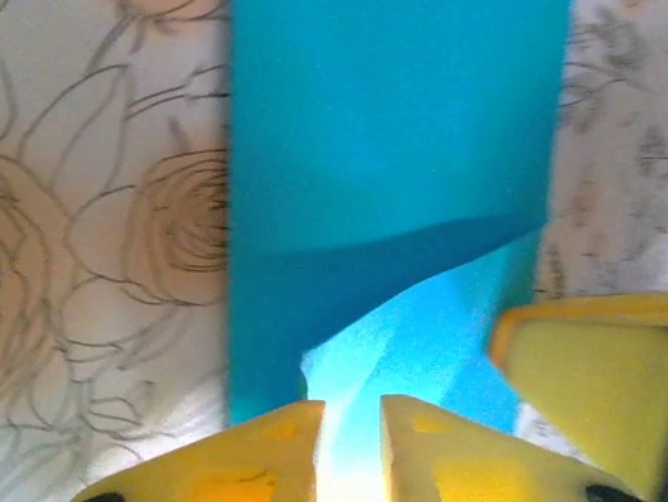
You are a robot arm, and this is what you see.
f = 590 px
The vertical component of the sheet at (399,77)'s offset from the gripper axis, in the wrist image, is 0.046 m up.
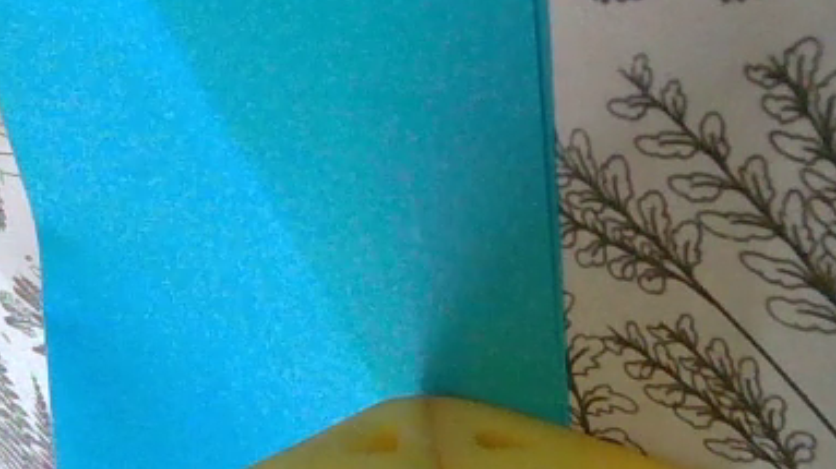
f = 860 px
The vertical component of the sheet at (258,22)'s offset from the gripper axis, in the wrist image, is 0.044 m up.
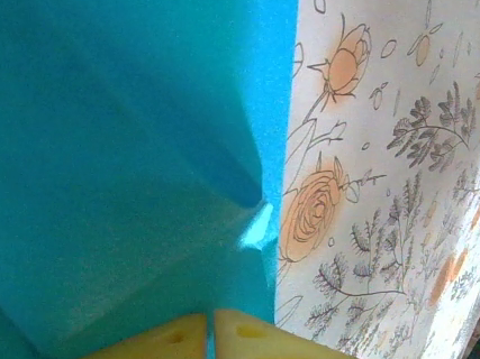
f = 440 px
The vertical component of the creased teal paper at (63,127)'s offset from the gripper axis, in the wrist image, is 0.053 m up.
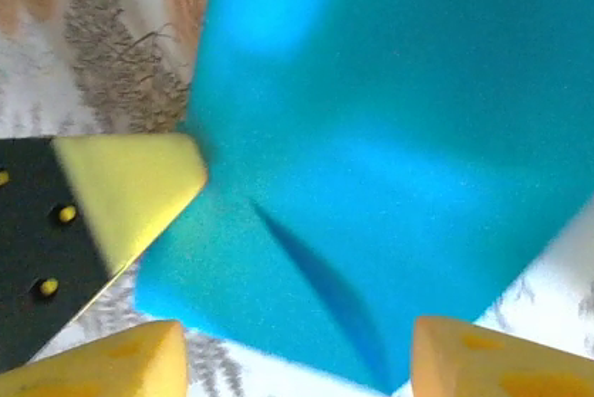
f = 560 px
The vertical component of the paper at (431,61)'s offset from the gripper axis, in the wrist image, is 0.040 m up.
